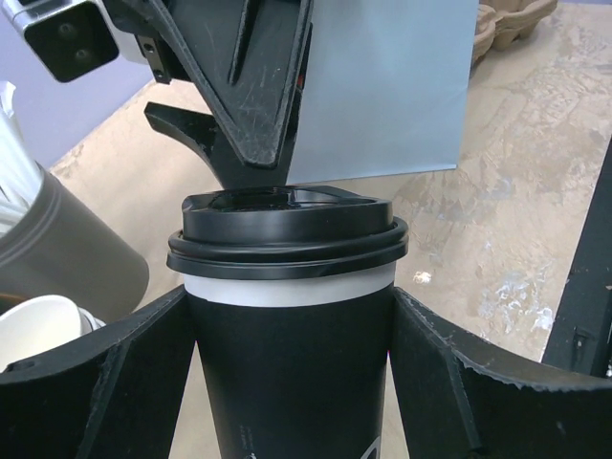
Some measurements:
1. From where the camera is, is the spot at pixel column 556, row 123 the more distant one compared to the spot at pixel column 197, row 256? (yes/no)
Yes
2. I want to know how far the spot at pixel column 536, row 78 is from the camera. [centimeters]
About 47.8 cm
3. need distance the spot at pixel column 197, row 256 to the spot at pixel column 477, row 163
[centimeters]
About 39.2 cm
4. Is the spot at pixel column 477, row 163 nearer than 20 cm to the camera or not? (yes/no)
No
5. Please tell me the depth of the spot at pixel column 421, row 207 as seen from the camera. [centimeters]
About 40.2 cm
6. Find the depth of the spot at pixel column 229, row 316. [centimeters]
About 10.7 cm
